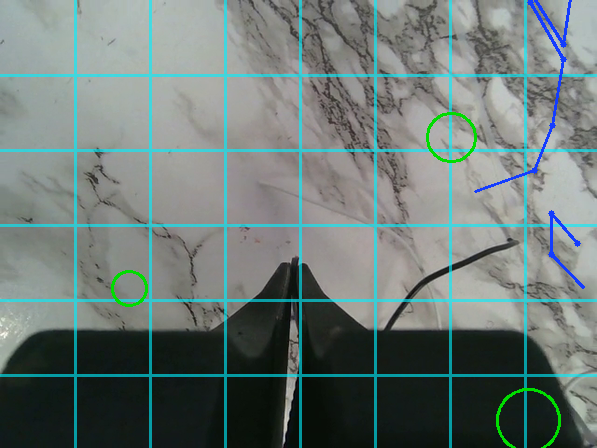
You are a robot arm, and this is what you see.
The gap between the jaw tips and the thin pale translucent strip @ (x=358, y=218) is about 46 mm.
